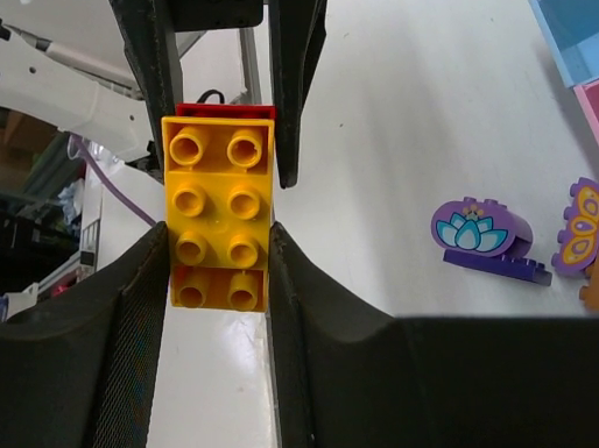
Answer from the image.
1. Would swinging the camera right bring the light blue rectangular plastic bin near (x=575, y=13) closer to the middle of the image?
Yes
2. With the least rotation, the arm should get the light blue rectangular plastic bin near (x=575, y=13) off the edge of the image. Should the camera yaw right or left?
Left
